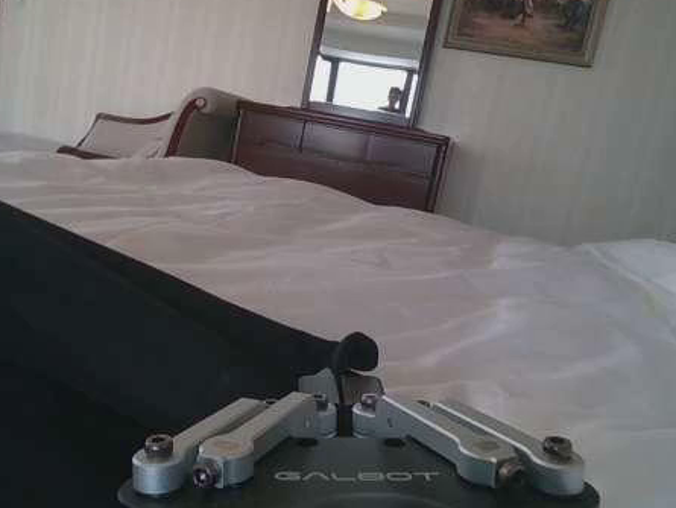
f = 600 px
The camera is separated from pixel (502, 134) by three hundred thirty-eight centimetres.
Comparing pixel (134, 93) and pixel (658, 25), the smaller distance from the camera belongs to pixel (658, 25).
Of pixel (673, 266) and pixel (473, 111), nearest the camera position is pixel (673, 266).
